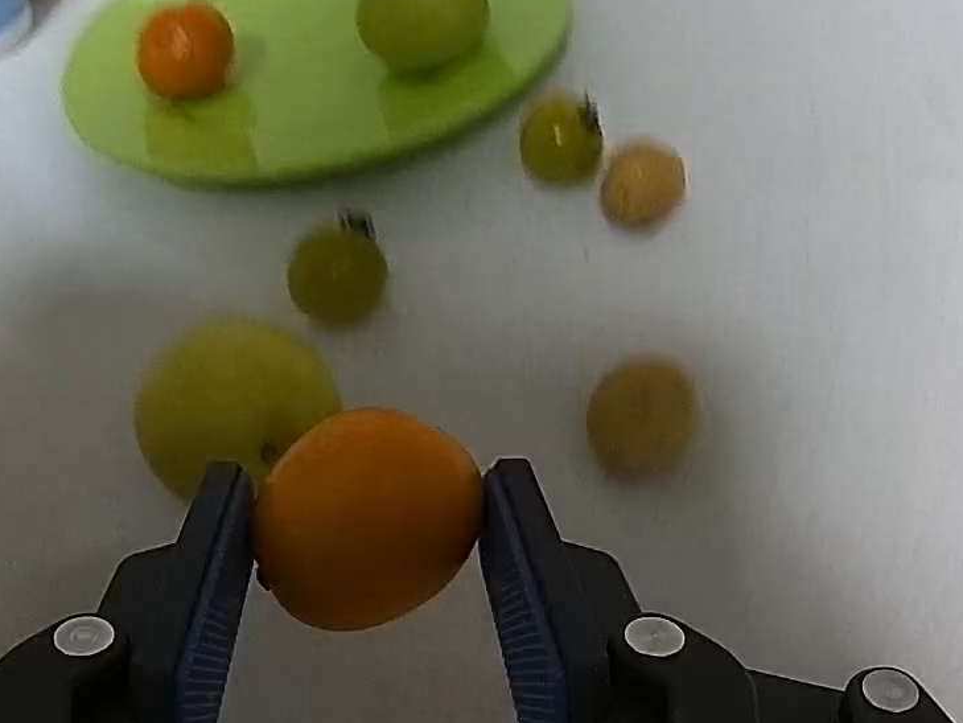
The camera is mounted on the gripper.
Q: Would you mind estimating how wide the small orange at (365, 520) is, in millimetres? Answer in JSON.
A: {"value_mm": 35}
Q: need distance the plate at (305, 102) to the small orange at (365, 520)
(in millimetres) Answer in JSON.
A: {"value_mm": 231}
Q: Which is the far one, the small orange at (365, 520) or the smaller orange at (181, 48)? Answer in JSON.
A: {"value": "smaller orange"}
